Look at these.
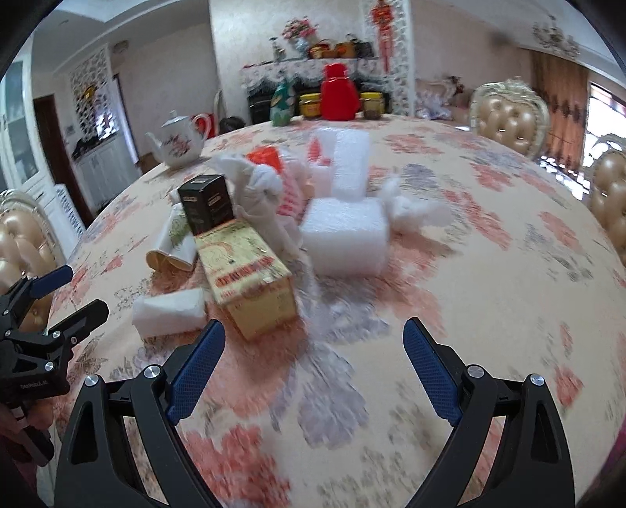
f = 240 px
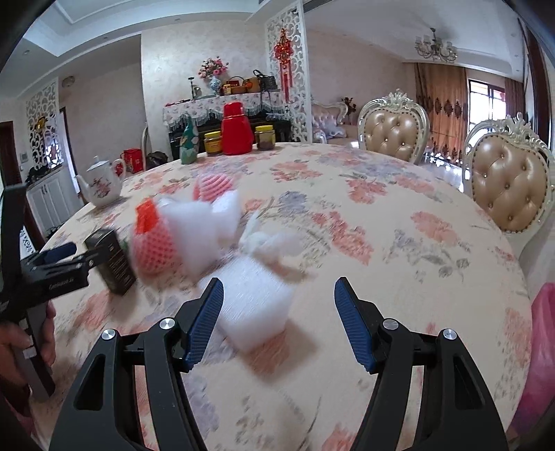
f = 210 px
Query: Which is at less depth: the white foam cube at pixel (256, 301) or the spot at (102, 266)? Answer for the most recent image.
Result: The white foam cube at pixel (256, 301) is nearer the lens.
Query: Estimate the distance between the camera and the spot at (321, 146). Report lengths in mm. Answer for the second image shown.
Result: Around 940 millimetres.
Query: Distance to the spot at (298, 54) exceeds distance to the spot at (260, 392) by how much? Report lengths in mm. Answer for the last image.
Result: My estimate is 1783 millimetres.
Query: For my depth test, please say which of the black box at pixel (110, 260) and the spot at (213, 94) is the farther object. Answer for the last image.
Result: The spot at (213, 94) is the farther one.
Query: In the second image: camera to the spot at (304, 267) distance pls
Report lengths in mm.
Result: 262 millimetres from the camera.
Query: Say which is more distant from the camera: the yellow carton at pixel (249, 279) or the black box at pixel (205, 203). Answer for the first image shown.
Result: The black box, I'd say.
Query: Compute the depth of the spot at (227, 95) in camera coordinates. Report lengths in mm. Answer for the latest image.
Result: Somewhere near 2247 millimetres.
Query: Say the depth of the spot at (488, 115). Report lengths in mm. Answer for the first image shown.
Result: Roughly 906 millimetres from the viewpoint.
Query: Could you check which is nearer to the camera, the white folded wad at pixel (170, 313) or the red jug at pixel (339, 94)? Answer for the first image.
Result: The white folded wad, by the look of it.
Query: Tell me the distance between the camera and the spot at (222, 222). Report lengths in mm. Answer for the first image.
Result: About 235 millimetres from the camera.
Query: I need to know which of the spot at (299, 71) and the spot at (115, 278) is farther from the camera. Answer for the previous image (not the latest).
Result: The spot at (299, 71) is more distant.
